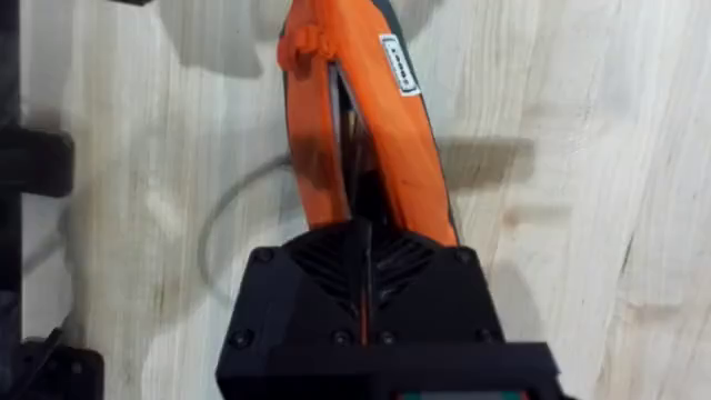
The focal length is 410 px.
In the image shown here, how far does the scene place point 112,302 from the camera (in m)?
0.320

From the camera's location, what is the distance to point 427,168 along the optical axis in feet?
0.724

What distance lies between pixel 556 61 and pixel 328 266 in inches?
8.43

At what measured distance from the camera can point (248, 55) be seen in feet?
0.930

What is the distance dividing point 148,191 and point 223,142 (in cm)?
7.0

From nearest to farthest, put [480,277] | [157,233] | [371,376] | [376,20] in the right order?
[371,376] < [480,277] < [376,20] < [157,233]

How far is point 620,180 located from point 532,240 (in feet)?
0.235

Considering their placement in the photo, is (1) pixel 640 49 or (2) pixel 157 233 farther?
(2) pixel 157 233

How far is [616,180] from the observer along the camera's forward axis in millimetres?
281

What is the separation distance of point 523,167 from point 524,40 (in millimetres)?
85

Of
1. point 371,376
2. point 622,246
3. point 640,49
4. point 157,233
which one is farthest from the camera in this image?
point 157,233

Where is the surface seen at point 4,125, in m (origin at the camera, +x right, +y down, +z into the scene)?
(-0.261, -0.051, 0.298)

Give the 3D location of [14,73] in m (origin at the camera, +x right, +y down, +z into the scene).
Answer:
(-0.252, -0.088, 0.296)

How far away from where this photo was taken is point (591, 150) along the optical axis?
27.9cm

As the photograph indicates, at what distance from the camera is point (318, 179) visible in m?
0.218

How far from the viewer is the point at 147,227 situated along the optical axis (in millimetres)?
308

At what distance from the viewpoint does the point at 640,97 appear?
0.272 metres

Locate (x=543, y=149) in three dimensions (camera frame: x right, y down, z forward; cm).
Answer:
(12.7, -3.1, 28.1)

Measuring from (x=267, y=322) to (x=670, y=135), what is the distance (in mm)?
290

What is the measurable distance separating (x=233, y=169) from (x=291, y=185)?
0.144 ft

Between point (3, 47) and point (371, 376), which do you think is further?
point (3, 47)

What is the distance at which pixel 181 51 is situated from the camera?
0.286 m

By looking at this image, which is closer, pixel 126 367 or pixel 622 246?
pixel 622 246
